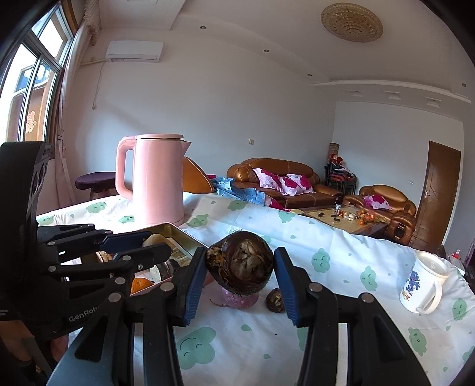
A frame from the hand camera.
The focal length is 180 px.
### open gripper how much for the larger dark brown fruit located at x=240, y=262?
4 cm

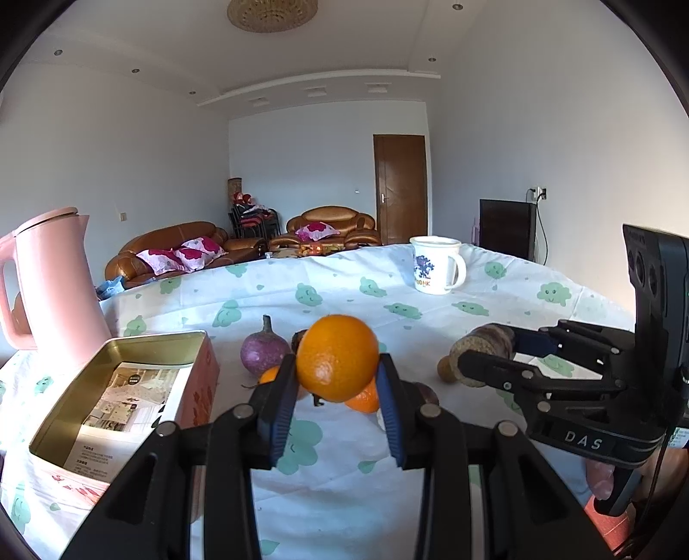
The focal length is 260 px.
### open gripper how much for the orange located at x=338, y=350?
3 cm

